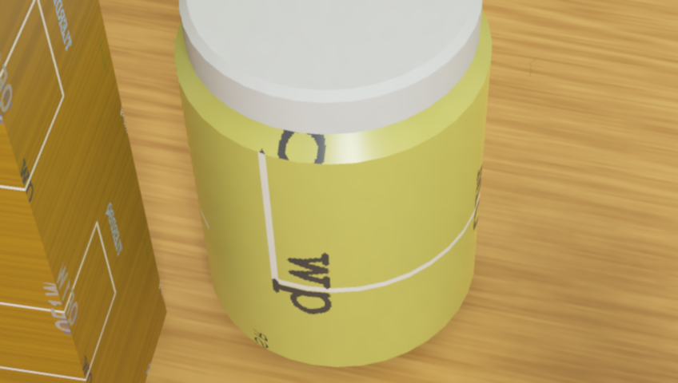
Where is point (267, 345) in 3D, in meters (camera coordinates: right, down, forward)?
(-0.020, 0.044, 0.407)

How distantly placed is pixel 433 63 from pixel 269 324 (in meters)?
0.105

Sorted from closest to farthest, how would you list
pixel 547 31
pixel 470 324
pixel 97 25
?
pixel 97 25 < pixel 470 324 < pixel 547 31

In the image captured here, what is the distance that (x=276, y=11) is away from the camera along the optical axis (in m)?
0.338

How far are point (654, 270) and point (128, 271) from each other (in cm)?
16.0

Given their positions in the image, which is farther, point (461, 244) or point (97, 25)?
point (461, 244)

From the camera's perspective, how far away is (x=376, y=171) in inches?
13.34

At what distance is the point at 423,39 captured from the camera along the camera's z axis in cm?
33.1

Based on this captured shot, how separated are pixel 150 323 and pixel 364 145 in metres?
0.106

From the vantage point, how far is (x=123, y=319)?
1.243 feet

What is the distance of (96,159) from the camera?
0.338 metres

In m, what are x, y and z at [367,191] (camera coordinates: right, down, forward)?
(0.007, 0.000, 0.344)

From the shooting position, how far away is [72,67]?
1.025 ft

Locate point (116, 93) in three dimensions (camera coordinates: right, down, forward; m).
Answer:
(-0.054, -0.024, 0.347)

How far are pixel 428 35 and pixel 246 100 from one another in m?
0.045

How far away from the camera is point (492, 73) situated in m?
0.482

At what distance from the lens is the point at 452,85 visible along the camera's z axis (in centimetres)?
33.8

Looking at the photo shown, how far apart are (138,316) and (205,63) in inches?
3.61

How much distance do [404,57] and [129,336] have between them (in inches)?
4.59

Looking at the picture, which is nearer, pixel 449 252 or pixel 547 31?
pixel 449 252

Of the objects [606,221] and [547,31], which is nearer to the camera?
[606,221]

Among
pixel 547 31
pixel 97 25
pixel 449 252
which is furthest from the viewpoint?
pixel 547 31

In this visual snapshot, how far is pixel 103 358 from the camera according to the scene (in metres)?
0.365
